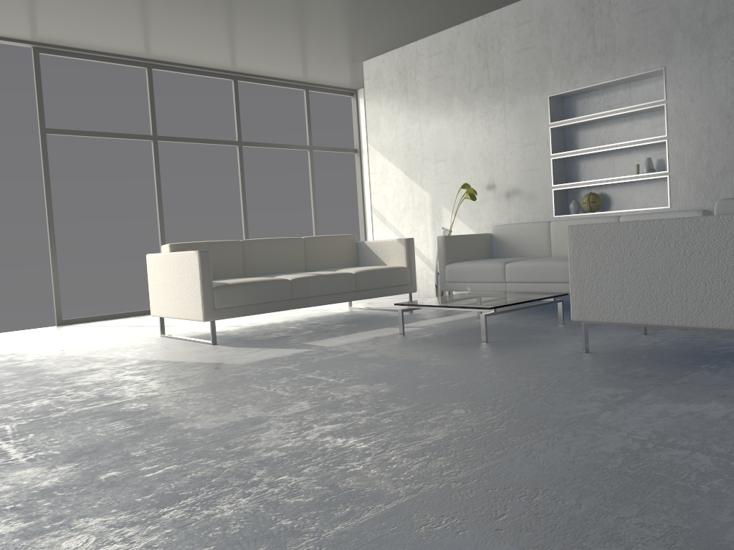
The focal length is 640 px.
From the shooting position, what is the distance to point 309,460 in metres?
1.70

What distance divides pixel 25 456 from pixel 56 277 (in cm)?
422

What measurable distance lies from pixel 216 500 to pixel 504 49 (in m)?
4.90

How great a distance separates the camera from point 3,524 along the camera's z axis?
1.40 meters

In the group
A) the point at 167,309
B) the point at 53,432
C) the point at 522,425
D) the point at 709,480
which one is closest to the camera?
the point at 709,480

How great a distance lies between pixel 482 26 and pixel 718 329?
3968 millimetres

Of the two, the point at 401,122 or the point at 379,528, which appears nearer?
the point at 379,528

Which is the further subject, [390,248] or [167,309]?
[390,248]

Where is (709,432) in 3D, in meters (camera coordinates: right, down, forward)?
(0.93, 0.43, 1.72)

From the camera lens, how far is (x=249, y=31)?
221 inches

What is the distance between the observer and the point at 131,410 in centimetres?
238

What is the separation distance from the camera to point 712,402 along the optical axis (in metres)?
2.01

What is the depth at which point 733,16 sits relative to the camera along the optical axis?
4.11 meters

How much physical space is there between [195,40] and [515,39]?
2.84 m

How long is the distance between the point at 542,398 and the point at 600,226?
0.95m

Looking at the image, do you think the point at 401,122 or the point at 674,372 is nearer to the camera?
the point at 674,372

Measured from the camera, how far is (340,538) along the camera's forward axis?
124 cm

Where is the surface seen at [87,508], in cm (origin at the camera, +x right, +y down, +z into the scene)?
(-64, 54, 146)

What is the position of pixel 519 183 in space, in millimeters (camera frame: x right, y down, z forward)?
(1300, -780, 5425)

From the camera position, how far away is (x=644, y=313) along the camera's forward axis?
2648 mm

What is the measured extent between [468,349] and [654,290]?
0.96 m

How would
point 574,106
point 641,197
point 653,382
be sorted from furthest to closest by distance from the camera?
1. point 574,106
2. point 641,197
3. point 653,382

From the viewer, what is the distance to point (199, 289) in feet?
12.8
